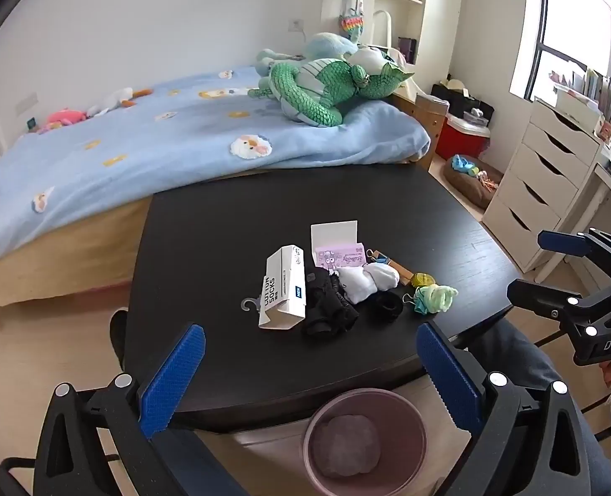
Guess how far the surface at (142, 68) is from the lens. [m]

roughly 0.968 m

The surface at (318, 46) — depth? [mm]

roughly 599 mm

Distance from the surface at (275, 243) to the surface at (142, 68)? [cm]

roughly 149.1 cm

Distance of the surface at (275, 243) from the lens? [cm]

roughly 35.0 cm

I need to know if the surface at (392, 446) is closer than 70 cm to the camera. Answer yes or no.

yes

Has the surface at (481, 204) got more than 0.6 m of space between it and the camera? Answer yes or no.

yes

